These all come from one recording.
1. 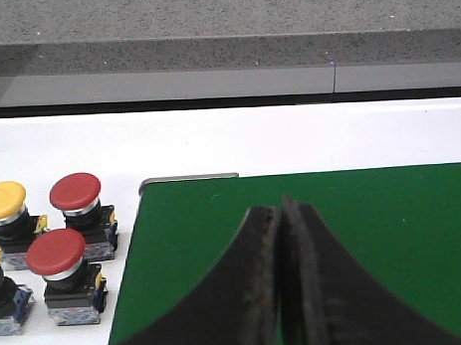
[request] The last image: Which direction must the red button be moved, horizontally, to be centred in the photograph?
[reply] right
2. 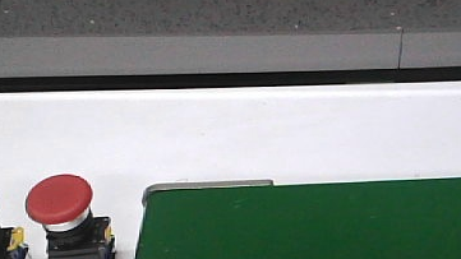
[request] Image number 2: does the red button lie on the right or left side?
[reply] left
